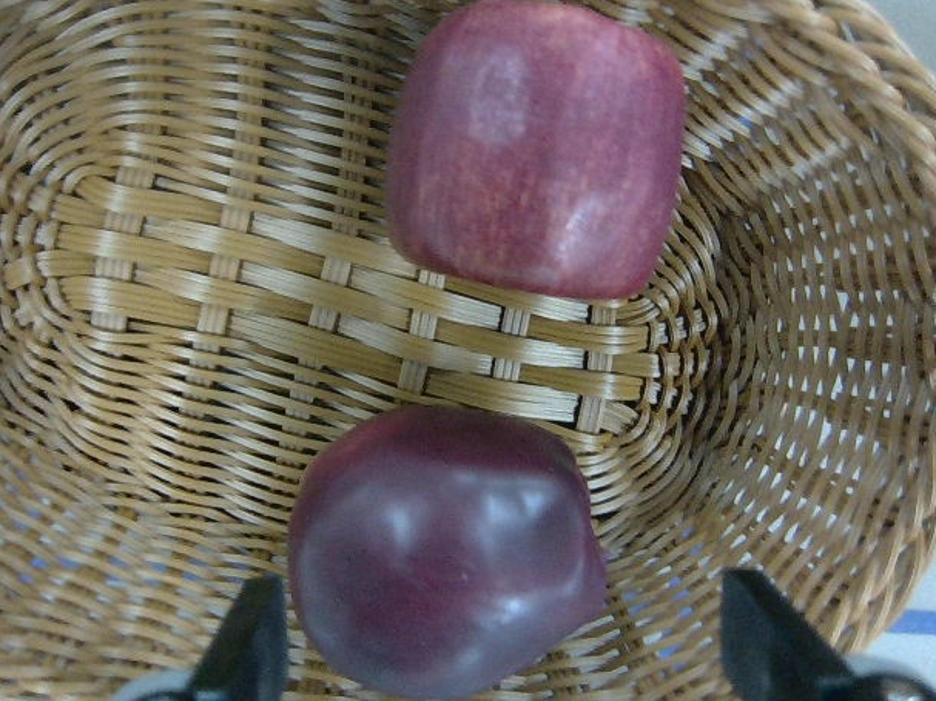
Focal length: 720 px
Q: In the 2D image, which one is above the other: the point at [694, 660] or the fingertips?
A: the fingertips
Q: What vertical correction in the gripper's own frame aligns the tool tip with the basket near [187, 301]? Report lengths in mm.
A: 59 millimeters up
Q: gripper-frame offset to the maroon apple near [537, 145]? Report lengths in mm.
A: 8 millimeters to the right / 98 millimeters up / 10 millimeters forward
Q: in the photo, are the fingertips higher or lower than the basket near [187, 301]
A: lower
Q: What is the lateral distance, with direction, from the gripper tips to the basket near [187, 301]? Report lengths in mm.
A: 95 millimeters to the left
